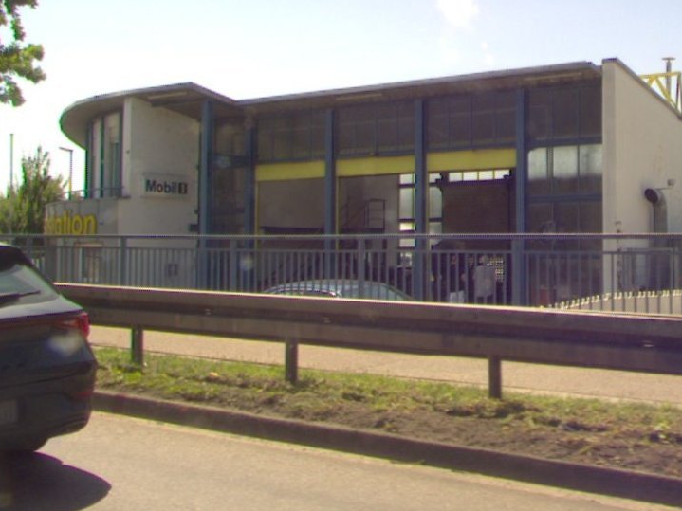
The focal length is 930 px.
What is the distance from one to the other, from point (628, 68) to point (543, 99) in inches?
89.6

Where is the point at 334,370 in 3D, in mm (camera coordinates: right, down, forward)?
(-23, 1062, 9266)

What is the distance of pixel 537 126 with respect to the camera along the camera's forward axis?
2286cm

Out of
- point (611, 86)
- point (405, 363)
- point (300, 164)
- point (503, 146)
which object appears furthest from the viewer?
point (300, 164)

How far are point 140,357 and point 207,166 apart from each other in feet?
62.0

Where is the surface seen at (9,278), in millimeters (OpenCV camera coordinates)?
(-1799, 113, 5719)

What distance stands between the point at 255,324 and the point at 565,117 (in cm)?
1635

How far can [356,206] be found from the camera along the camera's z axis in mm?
34797

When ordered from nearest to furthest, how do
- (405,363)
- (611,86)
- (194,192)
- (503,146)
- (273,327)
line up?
1. (273,327)
2. (405,363)
3. (611,86)
4. (503,146)
5. (194,192)

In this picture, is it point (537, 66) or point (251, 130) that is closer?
point (537, 66)

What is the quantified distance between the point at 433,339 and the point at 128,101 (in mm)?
23785

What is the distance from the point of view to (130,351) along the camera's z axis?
10.2 meters

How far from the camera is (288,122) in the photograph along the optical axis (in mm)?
28234

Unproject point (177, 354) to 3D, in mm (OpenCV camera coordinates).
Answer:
(-1702, 1018, 10814)

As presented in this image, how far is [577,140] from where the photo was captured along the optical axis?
22.1m

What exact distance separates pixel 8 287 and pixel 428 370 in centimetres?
439

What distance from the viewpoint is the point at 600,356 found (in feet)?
18.2

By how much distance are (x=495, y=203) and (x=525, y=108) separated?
41.2 ft

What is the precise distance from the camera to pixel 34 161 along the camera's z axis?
46837 millimetres

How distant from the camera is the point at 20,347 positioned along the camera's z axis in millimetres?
5388

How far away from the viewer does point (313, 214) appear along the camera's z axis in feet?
108

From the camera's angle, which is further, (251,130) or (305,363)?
(251,130)

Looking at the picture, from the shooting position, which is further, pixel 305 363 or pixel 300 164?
pixel 300 164
